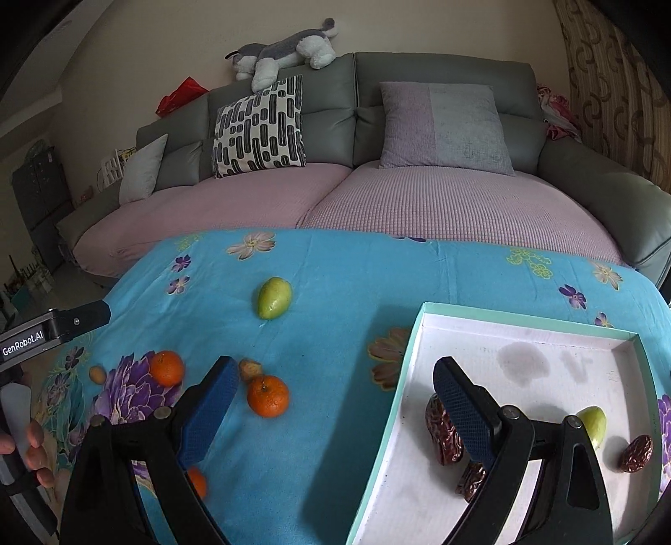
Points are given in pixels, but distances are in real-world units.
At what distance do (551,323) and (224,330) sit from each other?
1.118 ft

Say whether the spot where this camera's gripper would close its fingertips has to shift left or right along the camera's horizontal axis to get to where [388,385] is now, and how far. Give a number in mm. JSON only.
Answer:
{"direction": "right", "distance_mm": 44}

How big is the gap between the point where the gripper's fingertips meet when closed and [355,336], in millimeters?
114

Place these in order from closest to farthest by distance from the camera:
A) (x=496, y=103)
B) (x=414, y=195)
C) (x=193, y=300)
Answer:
(x=193, y=300)
(x=414, y=195)
(x=496, y=103)

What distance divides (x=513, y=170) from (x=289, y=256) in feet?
2.189

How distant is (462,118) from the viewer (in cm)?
54.6

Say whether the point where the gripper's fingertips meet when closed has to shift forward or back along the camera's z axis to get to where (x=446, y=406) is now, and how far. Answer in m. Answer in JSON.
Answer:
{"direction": "back", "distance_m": 0.037}

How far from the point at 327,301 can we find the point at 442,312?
12.3cm

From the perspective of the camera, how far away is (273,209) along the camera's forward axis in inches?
21.48

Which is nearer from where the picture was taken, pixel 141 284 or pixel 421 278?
pixel 421 278

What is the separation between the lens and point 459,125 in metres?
0.550

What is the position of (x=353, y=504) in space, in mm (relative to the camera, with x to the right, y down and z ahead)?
(13, 144, 126)

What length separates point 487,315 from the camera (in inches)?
7.92

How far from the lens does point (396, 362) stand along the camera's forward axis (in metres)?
0.212

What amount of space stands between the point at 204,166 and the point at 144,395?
1.174m

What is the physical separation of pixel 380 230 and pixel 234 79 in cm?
130.7

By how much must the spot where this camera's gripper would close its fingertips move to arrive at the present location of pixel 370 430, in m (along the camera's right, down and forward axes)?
(0.026, 0.069, 0.040)

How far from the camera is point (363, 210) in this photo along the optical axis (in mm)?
459

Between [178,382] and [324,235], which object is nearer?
[178,382]

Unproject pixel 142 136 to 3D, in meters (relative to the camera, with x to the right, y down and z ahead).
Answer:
(-1.289, -1.023, 1.137)

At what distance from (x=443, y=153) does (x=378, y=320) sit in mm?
573

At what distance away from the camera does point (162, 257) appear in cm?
41.6

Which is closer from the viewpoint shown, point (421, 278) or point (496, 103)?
point (421, 278)

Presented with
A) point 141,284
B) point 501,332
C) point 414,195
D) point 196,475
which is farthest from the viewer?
point 414,195

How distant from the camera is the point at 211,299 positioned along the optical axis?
308mm

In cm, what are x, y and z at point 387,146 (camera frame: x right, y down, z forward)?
(15.4, -41.0, 64.8)

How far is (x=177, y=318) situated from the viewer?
28.7cm
